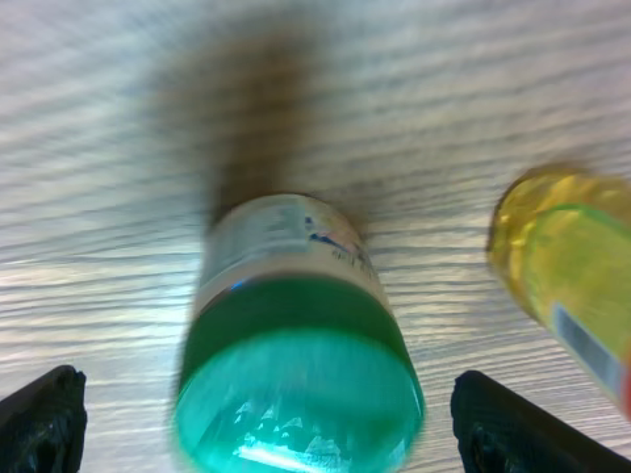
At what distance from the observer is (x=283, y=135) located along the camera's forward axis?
6.23 inches

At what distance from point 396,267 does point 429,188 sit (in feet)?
0.124

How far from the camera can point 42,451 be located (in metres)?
0.076

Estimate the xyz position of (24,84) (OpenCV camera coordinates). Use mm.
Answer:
(-100, -52, 138)

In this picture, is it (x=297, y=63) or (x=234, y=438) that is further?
(x=297, y=63)

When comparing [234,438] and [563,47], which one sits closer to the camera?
[234,438]

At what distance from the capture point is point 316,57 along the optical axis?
0.482 ft

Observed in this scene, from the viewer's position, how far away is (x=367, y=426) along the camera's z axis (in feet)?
0.340

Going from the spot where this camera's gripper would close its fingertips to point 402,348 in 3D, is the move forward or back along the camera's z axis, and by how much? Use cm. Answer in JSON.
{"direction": "forward", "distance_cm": 1.8}

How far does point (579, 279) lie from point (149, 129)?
0.502 ft

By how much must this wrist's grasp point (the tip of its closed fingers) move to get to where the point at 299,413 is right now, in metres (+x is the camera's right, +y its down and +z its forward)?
(0.004, 0.007, 0.005)

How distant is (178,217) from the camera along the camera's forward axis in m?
0.167

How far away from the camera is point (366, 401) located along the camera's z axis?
0.337 ft

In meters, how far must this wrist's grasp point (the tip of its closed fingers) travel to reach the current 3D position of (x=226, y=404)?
0.015

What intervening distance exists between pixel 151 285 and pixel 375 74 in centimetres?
12.5

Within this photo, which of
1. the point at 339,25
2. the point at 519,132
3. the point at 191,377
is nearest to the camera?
the point at 191,377

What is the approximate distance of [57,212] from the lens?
0.525ft

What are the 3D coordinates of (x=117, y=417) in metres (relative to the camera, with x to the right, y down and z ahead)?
(-0.104, 0.095, 0.214)

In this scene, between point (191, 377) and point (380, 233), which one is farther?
point (380, 233)

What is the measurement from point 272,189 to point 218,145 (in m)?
0.027

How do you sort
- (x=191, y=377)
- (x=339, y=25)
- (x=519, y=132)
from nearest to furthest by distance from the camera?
(x=191, y=377), (x=339, y=25), (x=519, y=132)

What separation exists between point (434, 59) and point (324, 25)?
0.041 metres

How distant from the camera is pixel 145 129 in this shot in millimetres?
150

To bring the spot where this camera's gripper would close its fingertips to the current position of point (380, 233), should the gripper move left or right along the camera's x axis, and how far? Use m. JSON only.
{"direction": "right", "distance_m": 0.035}

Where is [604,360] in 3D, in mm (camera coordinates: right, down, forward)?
(84, 36, 131)

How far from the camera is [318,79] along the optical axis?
0.151 metres

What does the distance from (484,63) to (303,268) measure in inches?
4.03
